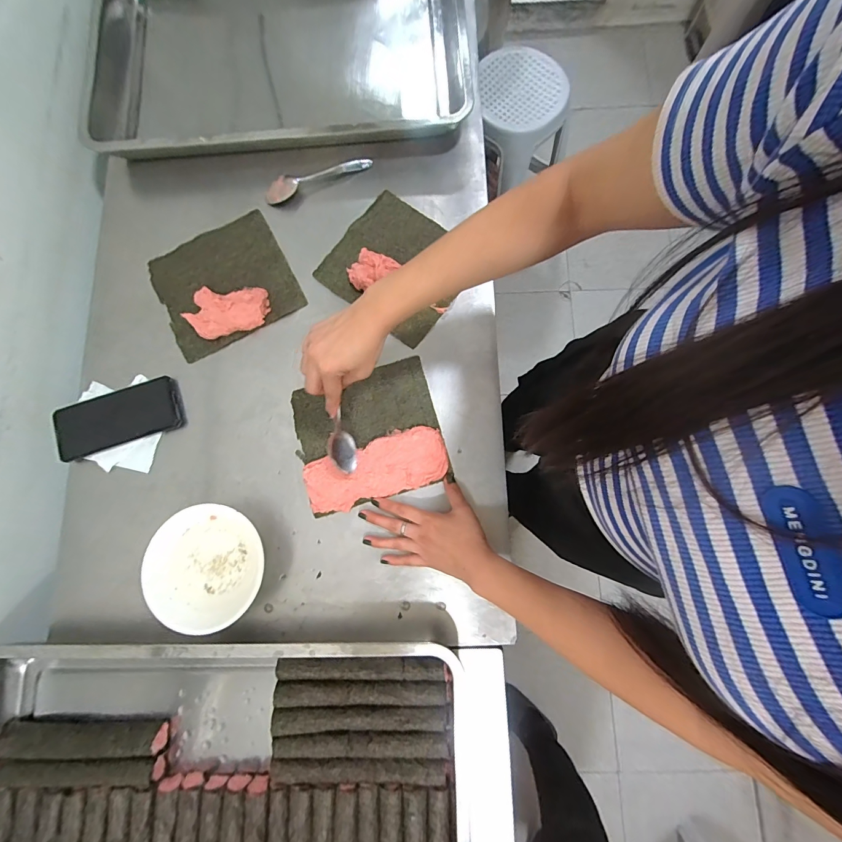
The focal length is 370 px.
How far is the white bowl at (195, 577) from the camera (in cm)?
47.1
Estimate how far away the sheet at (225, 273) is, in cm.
54.7
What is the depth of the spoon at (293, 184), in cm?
57.4
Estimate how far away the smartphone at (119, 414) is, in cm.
52.0
